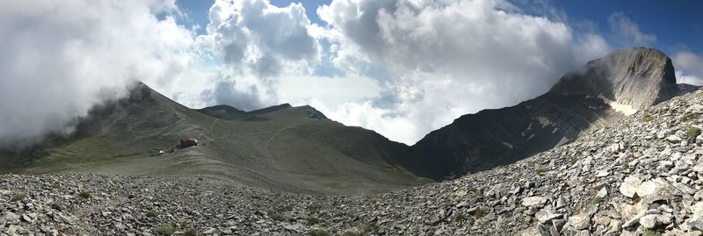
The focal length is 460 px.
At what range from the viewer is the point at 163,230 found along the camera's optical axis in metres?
27.5

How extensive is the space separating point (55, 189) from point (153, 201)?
21.0 feet

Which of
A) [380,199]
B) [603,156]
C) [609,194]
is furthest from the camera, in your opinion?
[380,199]

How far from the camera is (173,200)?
1436 inches

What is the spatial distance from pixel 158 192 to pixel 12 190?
42.4 ft

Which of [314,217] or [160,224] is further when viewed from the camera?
[314,217]

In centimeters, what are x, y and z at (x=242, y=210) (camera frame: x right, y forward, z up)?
(-891, 3734, -758)

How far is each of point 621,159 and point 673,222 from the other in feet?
26.2

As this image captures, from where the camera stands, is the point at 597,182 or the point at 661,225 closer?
the point at 661,225

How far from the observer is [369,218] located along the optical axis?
34156mm

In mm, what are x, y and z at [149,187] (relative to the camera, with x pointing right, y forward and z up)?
(-18082, 41125, -6224)

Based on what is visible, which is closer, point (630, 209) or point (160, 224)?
point (630, 209)

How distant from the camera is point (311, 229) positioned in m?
32.9

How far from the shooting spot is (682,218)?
1669 centimetres

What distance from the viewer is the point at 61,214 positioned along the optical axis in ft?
81.6

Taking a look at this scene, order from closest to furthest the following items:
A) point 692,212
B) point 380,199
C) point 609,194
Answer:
point 692,212 → point 609,194 → point 380,199

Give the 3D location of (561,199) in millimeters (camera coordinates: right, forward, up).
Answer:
(10459, 22891, -4078)

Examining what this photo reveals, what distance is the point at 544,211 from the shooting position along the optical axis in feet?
75.2

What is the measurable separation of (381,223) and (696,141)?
18.8m

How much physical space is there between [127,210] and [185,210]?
17.1ft

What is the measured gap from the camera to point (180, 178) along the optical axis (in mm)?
59188

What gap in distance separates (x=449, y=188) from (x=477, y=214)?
11310mm

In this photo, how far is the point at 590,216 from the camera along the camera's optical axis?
2000 cm
